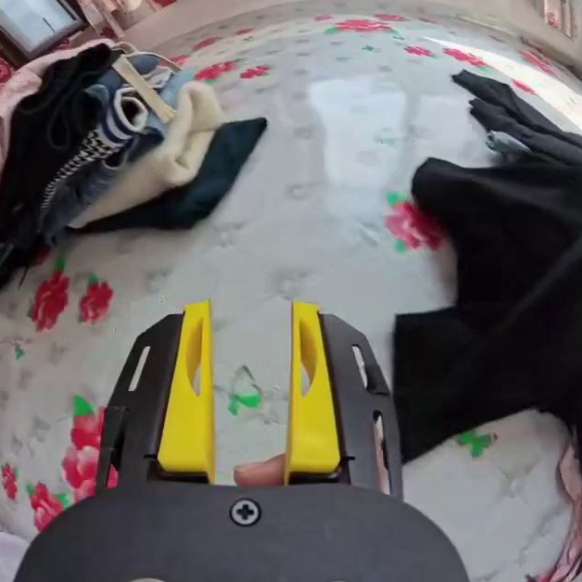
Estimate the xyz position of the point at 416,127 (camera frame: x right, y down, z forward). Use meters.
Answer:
(0.357, -0.436, 0.602)

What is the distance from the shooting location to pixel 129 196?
0.53 metres

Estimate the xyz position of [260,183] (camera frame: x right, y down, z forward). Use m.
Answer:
(-0.064, -0.257, 0.594)

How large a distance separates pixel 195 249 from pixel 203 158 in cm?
25.6

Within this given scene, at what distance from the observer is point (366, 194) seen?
0.53 metres

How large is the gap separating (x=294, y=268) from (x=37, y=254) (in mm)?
1029

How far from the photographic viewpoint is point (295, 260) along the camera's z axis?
1.633ft

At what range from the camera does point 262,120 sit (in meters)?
0.67

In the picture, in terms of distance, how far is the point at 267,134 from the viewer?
67.0 cm

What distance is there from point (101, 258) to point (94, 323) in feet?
0.68

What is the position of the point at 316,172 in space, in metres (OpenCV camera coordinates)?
(0.067, -0.272, 0.580)

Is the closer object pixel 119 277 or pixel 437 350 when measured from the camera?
pixel 437 350

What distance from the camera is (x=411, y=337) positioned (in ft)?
1.21

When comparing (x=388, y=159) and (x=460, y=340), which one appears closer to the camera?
(x=460, y=340)

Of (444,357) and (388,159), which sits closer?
(444,357)

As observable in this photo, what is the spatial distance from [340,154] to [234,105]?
48.2 centimetres

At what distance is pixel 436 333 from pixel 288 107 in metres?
0.76

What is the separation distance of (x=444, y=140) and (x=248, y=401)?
2.514ft

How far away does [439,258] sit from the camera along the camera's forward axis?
17.83 inches

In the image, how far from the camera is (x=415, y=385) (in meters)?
0.33

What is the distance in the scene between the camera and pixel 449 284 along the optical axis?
42.9 centimetres
